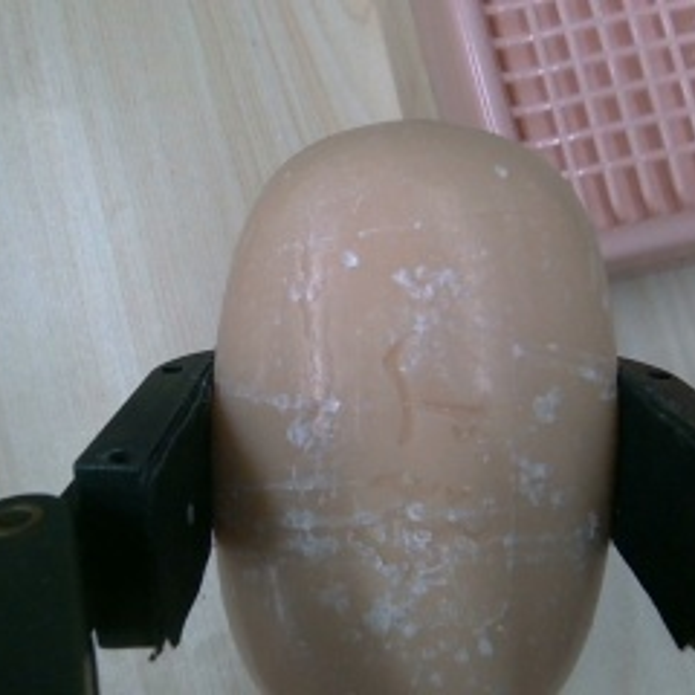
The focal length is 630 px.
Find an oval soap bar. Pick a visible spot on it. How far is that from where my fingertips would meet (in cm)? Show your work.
Where the fingertips would meet: pixel (393, 383), depth ≈ 11.2 cm
Oval soap bar: pixel (415, 415), depth ≈ 7.1 cm
Forward = object depth - fingertip depth = 7.1 - 11.2 = -4.1 cm
Right of the fingertips ≈ -0.1 cm
Down from the fingertips ≈ 0.1 cm
Total distance = sqrt(forward^2 + right^2 + down^2) = sqrt((-4.1)^2 + (-0.1)^2 + 0.1^2) = 4.1 cm
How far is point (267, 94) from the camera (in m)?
0.185
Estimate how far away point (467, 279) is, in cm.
7.3
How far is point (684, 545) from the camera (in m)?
0.071
